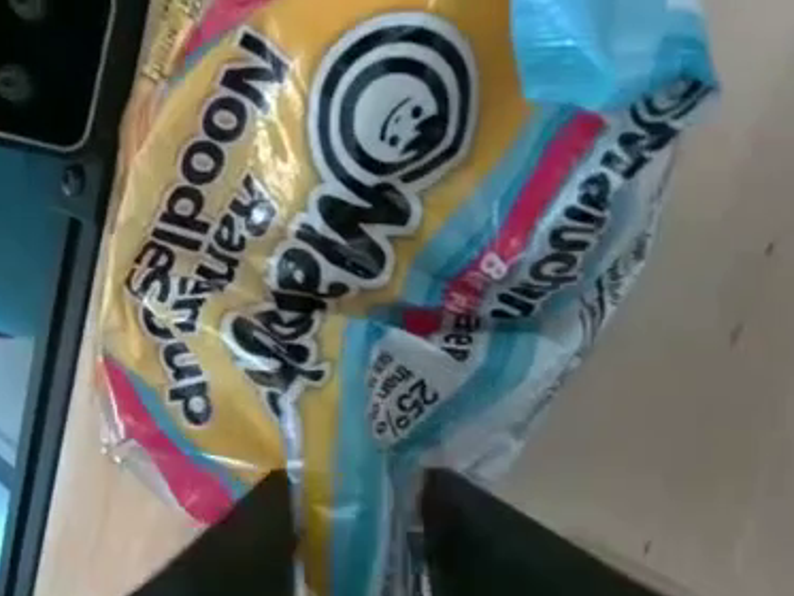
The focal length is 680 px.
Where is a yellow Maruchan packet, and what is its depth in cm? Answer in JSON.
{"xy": [384, 220], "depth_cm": 8.5}
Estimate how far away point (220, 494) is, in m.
0.104
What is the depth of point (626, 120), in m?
0.076
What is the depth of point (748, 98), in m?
0.098
